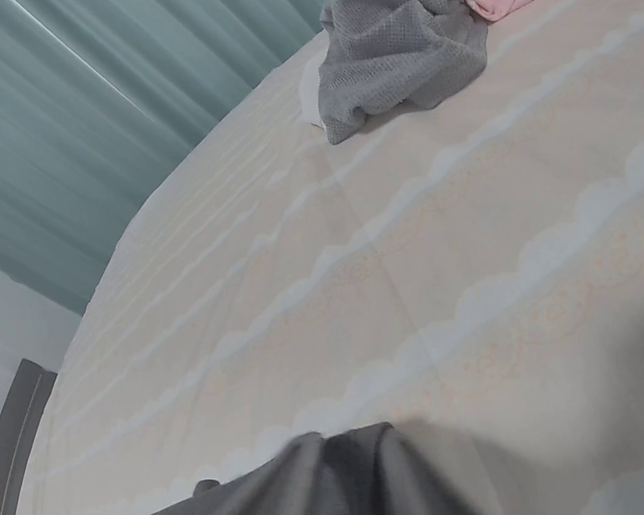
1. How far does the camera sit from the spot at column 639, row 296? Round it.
Roughly 7 cm.
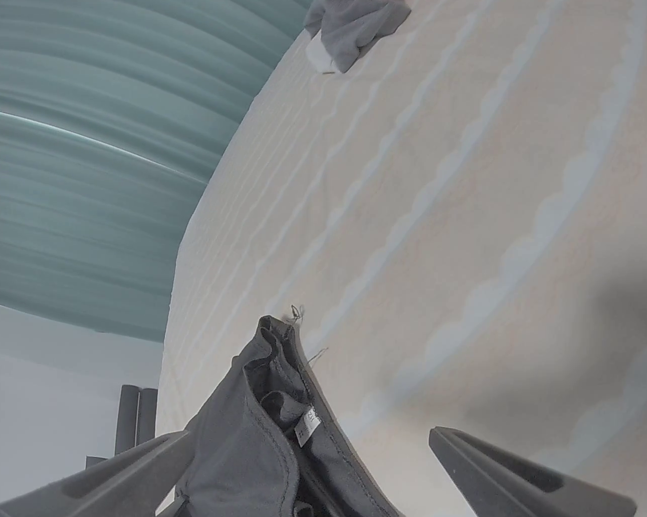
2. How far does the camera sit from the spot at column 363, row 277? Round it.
Roughly 19 cm.
